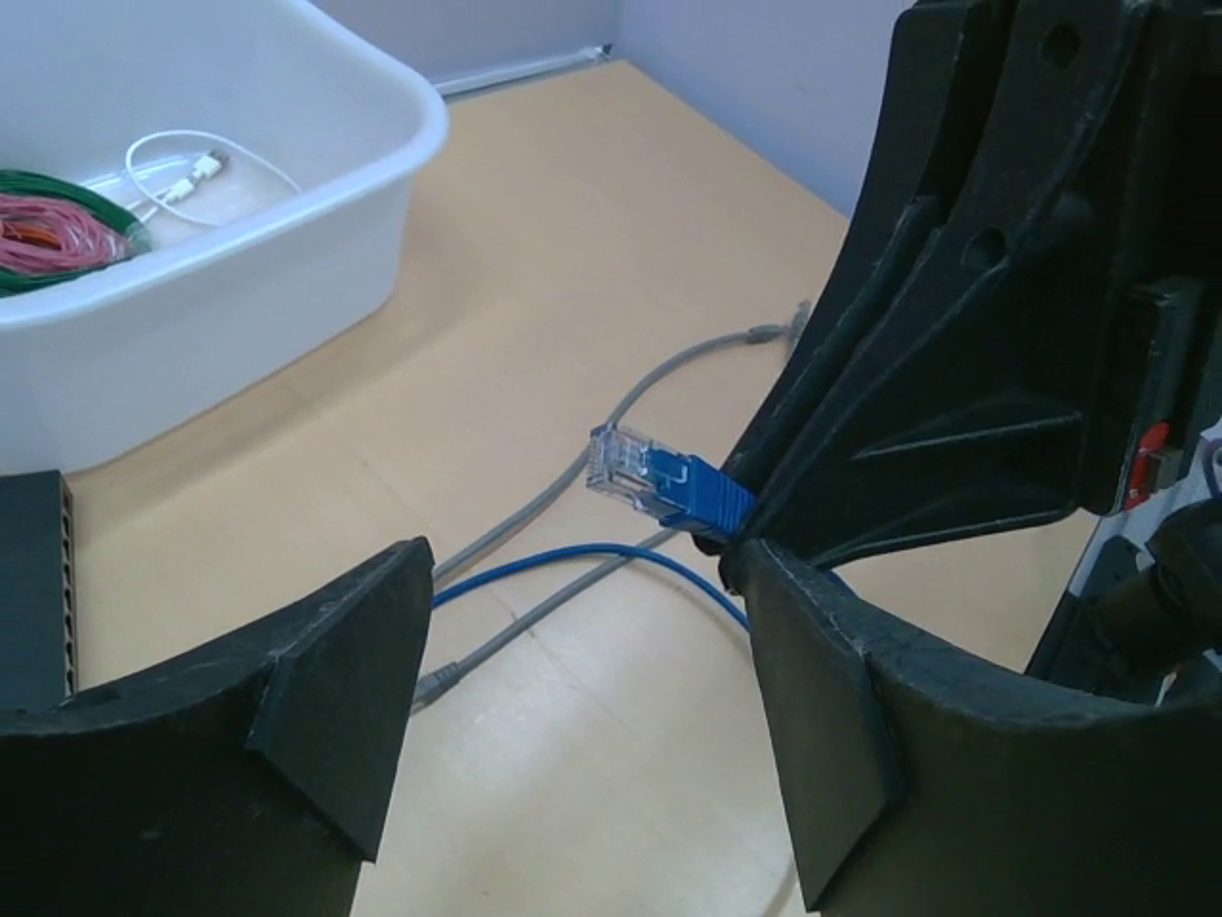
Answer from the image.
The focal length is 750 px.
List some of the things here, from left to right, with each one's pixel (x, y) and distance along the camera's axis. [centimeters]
1. black box: [37, 598], 34.6 cm
2. pink cable: [86, 241], 47.8 cm
3. green cable: [98, 201], 50.2 cm
4. white plastic bin: [104, 363], 35.6 cm
5. white usb cable: [212, 163], 57.0 cm

